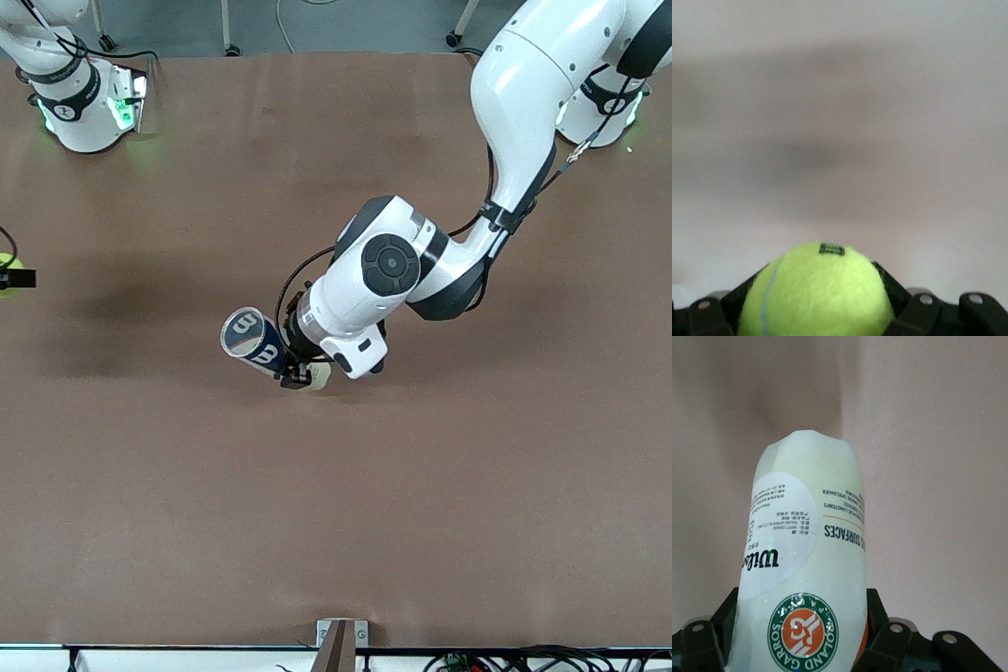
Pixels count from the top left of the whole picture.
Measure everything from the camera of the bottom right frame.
Operator: The surface at (774, 354) and the surface at (770, 603): which is further from the camera?
Robot: The surface at (774, 354).
Operator: What's the camera's distance to the can at pixel (802, 568)?
Robot: 0.118 meters.
Operator: Please compare the surface at (785, 614) and the surface at (674, 577) and say which is nearer to the camera.
Robot: The surface at (785, 614).
